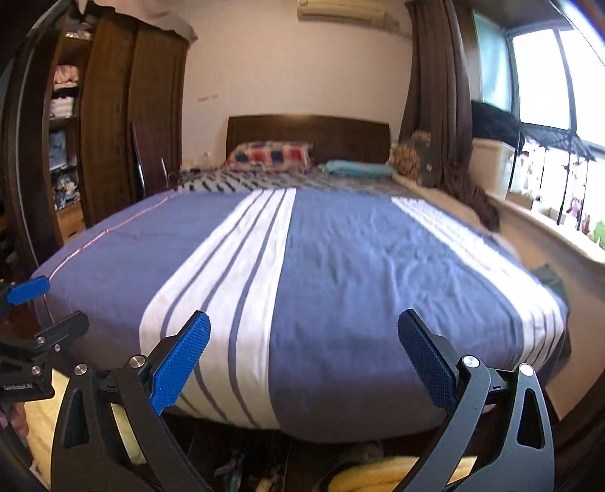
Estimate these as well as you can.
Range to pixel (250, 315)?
299 millimeters.

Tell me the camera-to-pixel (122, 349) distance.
261 millimeters.

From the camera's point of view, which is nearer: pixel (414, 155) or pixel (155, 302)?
Pixel (155, 302).

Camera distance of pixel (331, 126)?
1827 millimeters.

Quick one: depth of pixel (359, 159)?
1905 millimeters.

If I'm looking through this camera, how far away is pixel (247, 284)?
362 millimeters.

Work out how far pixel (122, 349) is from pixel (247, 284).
242 millimeters.

